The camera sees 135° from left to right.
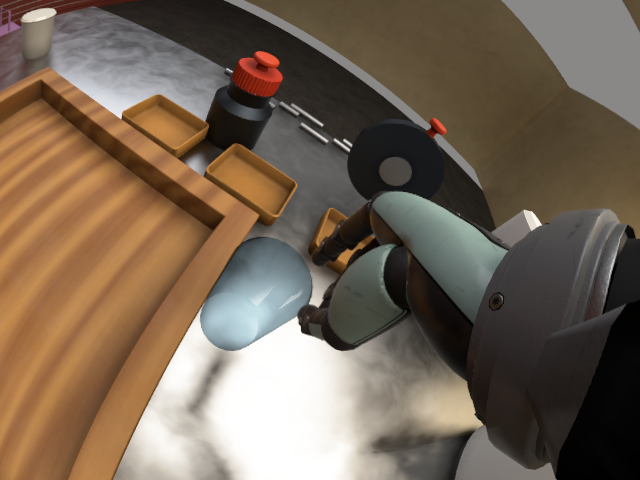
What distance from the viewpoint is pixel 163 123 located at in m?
0.358

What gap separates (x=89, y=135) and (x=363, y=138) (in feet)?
1.344

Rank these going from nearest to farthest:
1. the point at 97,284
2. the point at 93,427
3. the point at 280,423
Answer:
the point at 93,427, the point at 97,284, the point at 280,423

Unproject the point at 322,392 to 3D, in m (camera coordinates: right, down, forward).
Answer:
(0.003, 0.180, 0.287)

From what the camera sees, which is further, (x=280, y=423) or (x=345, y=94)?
(x=345, y=94)

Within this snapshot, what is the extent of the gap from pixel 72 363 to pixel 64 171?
215mm

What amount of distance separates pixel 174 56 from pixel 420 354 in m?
0.804

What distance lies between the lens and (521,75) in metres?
4.105

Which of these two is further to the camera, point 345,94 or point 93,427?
point 345,94

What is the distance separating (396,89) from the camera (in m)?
5.379

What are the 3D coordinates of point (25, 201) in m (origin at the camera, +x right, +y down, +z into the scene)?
(-0.318, -0.042, 0.167)

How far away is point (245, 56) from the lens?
263.3 centimetres

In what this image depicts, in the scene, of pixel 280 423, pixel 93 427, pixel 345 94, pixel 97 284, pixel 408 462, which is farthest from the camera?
pixel 345 94

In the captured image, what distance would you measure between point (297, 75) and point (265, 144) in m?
3.219

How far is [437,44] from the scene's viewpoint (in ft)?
14.351

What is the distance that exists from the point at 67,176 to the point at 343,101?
3.634 m

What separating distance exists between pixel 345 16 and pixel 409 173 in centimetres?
621.5

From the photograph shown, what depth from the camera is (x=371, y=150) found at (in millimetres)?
431

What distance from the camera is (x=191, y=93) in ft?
1.425

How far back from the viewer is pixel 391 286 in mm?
87

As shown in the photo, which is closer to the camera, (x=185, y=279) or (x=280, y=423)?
(x=185, y=279)

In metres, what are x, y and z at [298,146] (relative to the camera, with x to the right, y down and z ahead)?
(-0.043, -0.187, 0.521)

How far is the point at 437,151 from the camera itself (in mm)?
398
